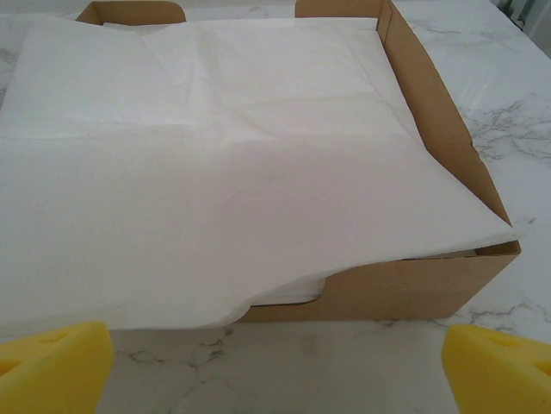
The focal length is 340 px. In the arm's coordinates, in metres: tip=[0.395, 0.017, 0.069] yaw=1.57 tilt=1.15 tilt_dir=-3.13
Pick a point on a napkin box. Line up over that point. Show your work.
Napkin box: at (430, 285)
Where the gripper would land: (279, 388)
Gap right in the image ≈ 0.056 m
Gap up in the image ≈ 0.026 m
Image right, in the arm's axes = (cos(yaw), sin(yaw)) = (cos(1.57), sin(1.57)) = (0.001, 1.000)
Image up, in the arm's axes = (-sin(yaw), cos(yaw)) = (-1.000, 0.001)
Move = gap right × image right + gap up × image up = 0.056 × (0.001, 1.000) + 0.026 × (-1.000, 0.001) = (-0.026, 0.056) m
New position = tip + move = (0.395, 0.017) + (-0.026, 0.056) = (0.369, 0.073) m
Length of the move = √((-0.026)² + 0.056²) = 0.062 m
Lined up before the move (within 0.02 m)? 0.062 ≥ 0.02, so no
